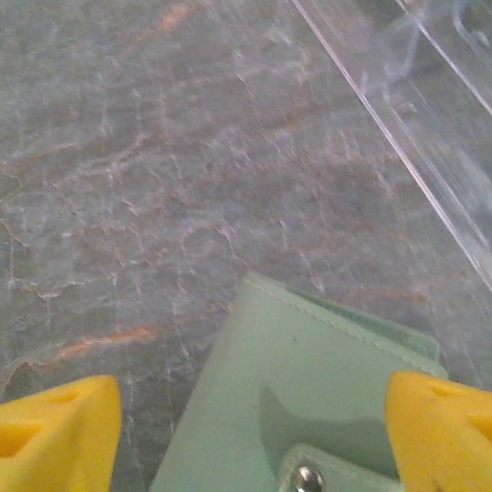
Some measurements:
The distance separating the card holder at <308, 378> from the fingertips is 5.2 cm.
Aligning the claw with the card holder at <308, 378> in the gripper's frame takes 2.0 cm right and 3.2 cm down.
